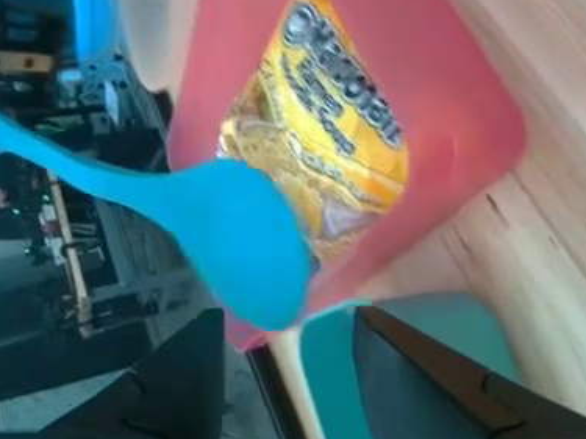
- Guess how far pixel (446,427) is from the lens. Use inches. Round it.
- Relative to the camera, pixel (446,427) sits at a depth of 3 in.
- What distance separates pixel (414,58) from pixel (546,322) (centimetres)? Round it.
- Pixel (414,58) and pixel (546,322) are 12 cm apart.
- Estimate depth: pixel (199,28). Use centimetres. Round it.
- Seen from the camera, pixel (199,28) lies at a depth of 32 cm.
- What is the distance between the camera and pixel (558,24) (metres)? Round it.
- The distance from the camera to pixel (558,24) is 0.19 m.
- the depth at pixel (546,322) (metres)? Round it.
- Pixel (546,322) sits 0.22 m from the camera.
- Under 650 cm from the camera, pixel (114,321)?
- Yes.
